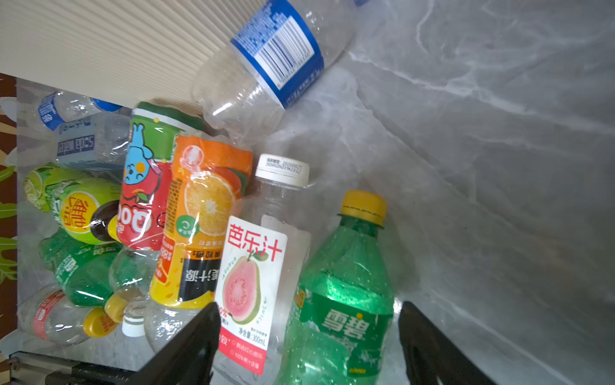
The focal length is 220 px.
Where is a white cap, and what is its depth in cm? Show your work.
Position in the image: (278, 169)
Opposite edges: (258, 164), (308, 176)
Span in pixels = sqrt((308 - 258)^2 + (176 - 164)^2) = 51 px
Physical span ≈ 3.8 cm
Distance = focal length * physical span / span in pixels = 220 * 3.8 / 51 = 16.4 cm
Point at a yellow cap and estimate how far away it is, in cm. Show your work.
Position in the image: (364, 205)
Opposite edges: (343, 199), (386, 212)
Span in pixels = sqrt((386 - 343)^2 + (212 - 199)^2) = 45 px
Physical span ≈ 2.8 cm
Distance = focal length * physical span / span in pixels = 220 * 2.8 / 45 = 13.7 cm
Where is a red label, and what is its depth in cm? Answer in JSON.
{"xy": [54, 298], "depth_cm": 25.8}
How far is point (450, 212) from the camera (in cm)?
14.3
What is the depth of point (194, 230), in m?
0.16
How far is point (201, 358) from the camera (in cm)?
8.4
